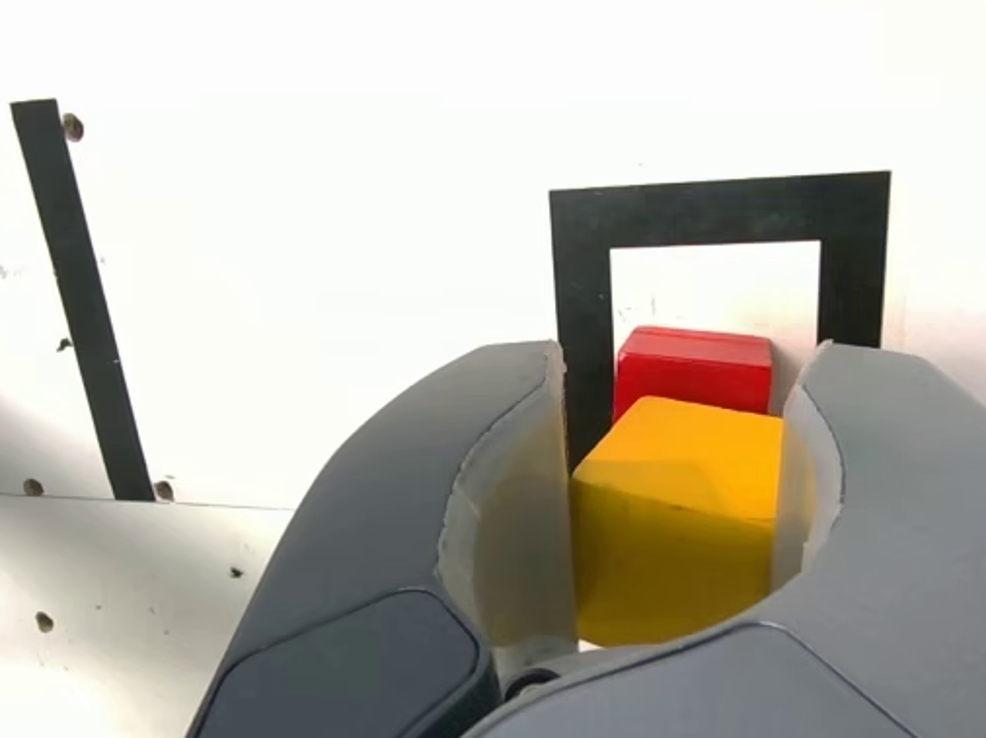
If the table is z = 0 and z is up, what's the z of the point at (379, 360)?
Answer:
It's 0.0 cm up.
